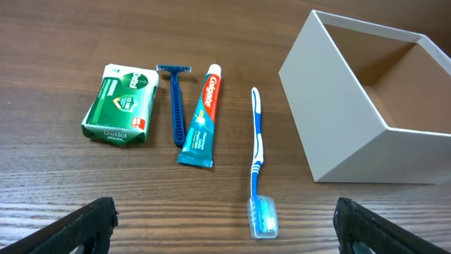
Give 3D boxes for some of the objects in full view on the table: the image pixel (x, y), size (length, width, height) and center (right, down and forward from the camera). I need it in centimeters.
blue razor: [262, 214]; [17.4, 2.5, 1.6]; [3.4, 2.8, 24.9] cm
green soap package: [120, 112]; [8.5, 5.5, 3.0]; [-10.3, -2.2, 23.7] cm
toothpaste tube: [197, 149]; [13.3, 3.3, 2.1]; [-2.4, -1.8, 26.4] cm

